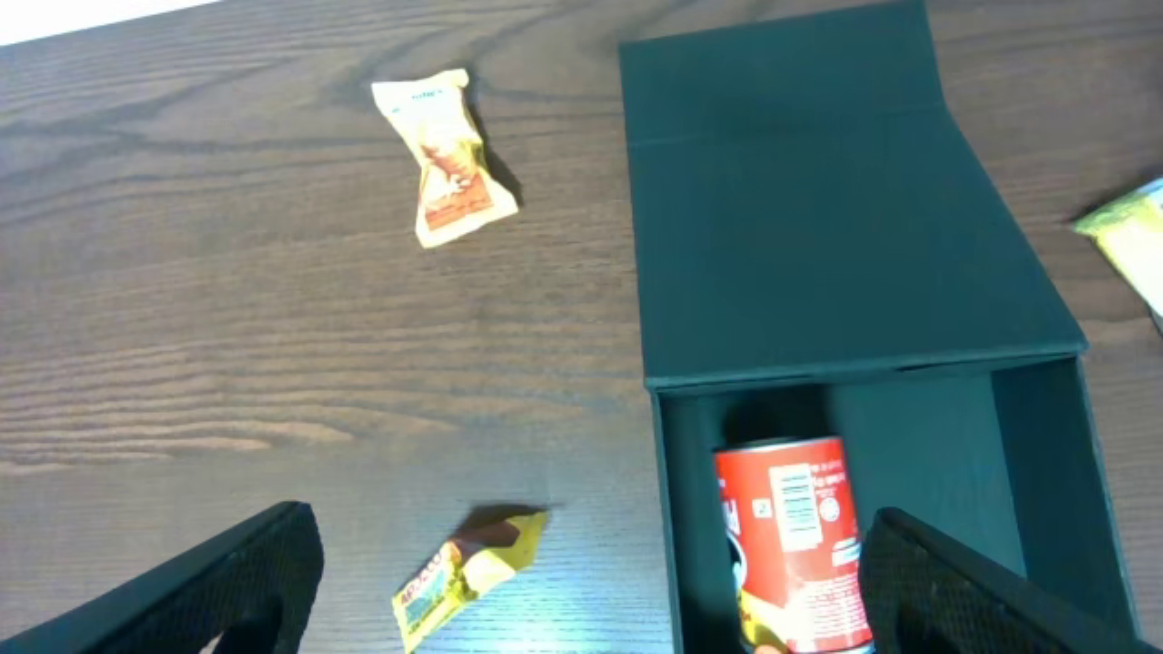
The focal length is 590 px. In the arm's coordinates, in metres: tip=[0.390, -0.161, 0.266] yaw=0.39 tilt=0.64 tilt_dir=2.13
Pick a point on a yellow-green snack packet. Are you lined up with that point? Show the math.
Yellow-green snack packet: pixel (478, 560)
Spot straight below the gripper: (637, 460)
Gap right in the picture ~ -0.087 m
Gap up in the picture ~ -0.054 m
Picture right, in the arm's axes = (cos(yaw), sin(yaw)) = (cos(0.39), sin(0.39)) = (0.925, 0.380)
Picture up, in the arm's axes = (-sin(yaw), cos(yaw)) = (-0.380, 0.925)
Move = gap right * picture right + gap up * picture up = -0.087 * (0.925, 0.380) + (-0.054) * (-0.380, 0.925) = (-0.060, -0.083) m
New position = tip + move = (0.390, -0.161) + (-0.060, -0.083) = (0.330, -0.244) m
Distance to move = sqrt((-0.060)**2 + (-0.083)**2) = 0.102 m
Lined up (within 0.02 m)? 0.102 >= 0.02, so no
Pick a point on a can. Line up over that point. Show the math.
Can: pixel (785, 487)
Spot straight below the gripper: (637, 460)
Gap right in the picture ~ 0.072 m
Gap up in the picture ~ -0.008 m
Picture right, in the arm's axes = (cos(yaw), sin(yaw)) = (cos(0.39), sin(0.39)) = (0.925, 0.380)
Picture up, in the arm's axes = (-sin(yaw), cos(yaw)) = (-0.380, 0.925)
Move = gap right * picture right + gap up * picture up = 0.072 * (0.925, 0.380) + (-0.008) * (-0.380, 0.925) = (0.070, 0.020) m
New position = tip + move = (0.390, -0.161) + (0.070, 0.020) = (0.460, -0.141) m
Distance to move = sqrt(0.070**2 + 0.020**2) = 0.073 m
Lined up before moving (within 0.02 m)? 0.073 >= 0.02, so no
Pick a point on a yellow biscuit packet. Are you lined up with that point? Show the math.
Yellow biscuit packet: pixel (466, 200)
Spot straight below the gripper: (637, 460)
Gap right in the picture ~ -0.107 m
Gap up in the picture ~ 0.160 m
Picture right, in the arm's axes = (cos(yaw), sin(yaw)) = (cos(0.39), sin(0.39)) = (0.925, 0.380)
Picture up, in the arm's axes = (-sin(yaw), cos(yaw)) = (-0.380, 0.925)
Move = gap right * picture right + gap up * picture up = -0.107 * (0.925, 0.380) + 0.160 * (-0.380, 0.925) = (-0.160, 0.107) m
New position = tip + move = (0.390, -0.161) + (-0.160, 0.107) = (0.230, -0.054) m
Distance to move = sqrt((-0.160)**2 + 0.107**2) = 0.192 m
Lined up (within 0.02 m)? 0.192 >= 0.02, so no
